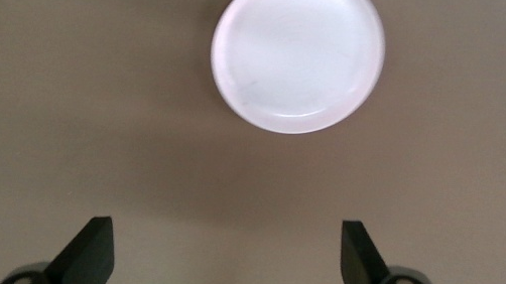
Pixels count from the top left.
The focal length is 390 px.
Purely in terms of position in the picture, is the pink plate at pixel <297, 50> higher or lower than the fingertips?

The pink plate at pixel <297, 50> is higher in the picture.

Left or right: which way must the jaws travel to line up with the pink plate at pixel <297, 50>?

Right, as far as I can tell.

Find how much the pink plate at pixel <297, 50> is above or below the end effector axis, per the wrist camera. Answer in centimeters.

6.8 centimeters up in the wrist view.

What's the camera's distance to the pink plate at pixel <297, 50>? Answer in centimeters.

Roughly 44.0 centimeters.

